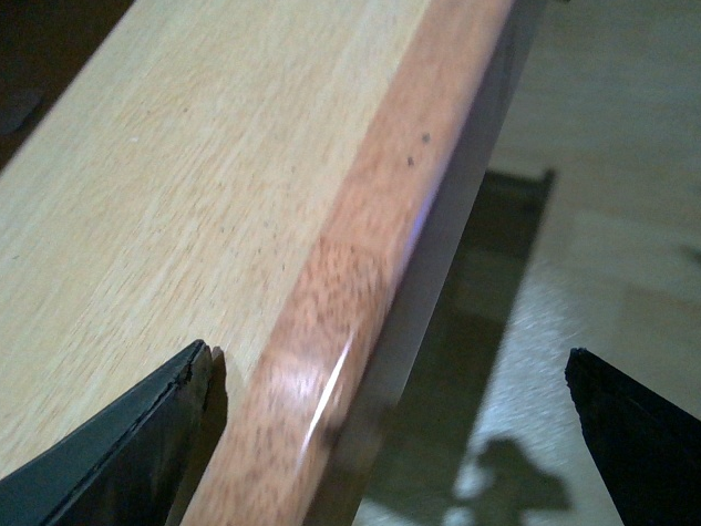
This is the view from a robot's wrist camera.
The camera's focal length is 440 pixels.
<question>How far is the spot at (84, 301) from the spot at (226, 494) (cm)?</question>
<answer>About 6.9 centimeters</answer>
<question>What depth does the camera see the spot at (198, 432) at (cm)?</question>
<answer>About 9.3 centimeters</answer>
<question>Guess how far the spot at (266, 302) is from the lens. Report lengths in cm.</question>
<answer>About 10.5 centimeters</answer>
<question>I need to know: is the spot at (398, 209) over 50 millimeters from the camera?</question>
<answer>Yes</answer>
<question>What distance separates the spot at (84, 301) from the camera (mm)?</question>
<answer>About 117 millimeters</answer>
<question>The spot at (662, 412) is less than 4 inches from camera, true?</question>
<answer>Yes</answer>
